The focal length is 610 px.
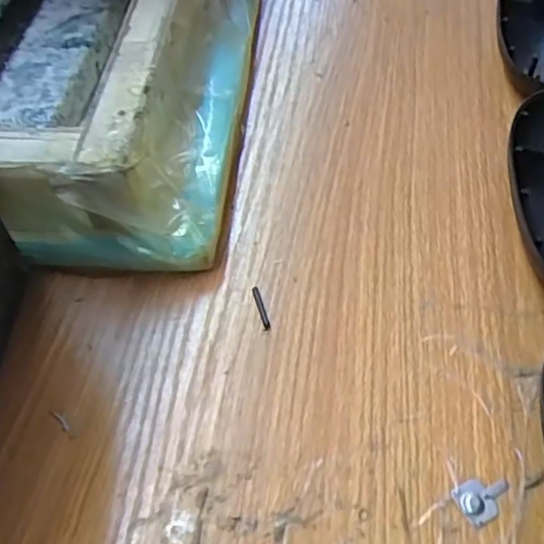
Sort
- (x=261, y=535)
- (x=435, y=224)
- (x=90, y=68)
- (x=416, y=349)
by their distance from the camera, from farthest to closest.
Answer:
(x=90, y=68)
(x=435, y=224)
(x=416, y=349)
(x=261, y=535)

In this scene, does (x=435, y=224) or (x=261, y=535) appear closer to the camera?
(x=261, y=535)

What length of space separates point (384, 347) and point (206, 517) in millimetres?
69

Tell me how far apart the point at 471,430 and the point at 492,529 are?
2.5 cm

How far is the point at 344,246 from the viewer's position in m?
0.207

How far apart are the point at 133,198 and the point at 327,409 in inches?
3.32

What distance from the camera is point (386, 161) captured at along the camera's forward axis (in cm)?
22.6

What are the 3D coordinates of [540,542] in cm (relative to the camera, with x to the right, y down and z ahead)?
(6.5, 6.5, 15.4)

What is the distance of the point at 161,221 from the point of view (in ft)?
0.627

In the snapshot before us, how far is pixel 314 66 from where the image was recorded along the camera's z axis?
261 millimetres

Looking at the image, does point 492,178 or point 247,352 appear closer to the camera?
point 247,352

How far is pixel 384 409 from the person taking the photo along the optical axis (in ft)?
0.573

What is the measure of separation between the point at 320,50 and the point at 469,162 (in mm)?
88

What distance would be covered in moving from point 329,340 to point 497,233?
69 millimetres

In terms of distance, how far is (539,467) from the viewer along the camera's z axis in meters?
0.163

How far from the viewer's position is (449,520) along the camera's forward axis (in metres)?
0.157

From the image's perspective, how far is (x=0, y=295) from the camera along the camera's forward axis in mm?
190

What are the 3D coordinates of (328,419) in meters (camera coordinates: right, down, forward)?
(0.016, 0.041, 0.174)

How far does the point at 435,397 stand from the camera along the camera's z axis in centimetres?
17.5

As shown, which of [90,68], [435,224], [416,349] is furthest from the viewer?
[90,68]

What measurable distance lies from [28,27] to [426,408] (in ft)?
0.706

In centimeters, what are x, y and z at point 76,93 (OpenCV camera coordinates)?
(-7.5, -6.9, 23.0)
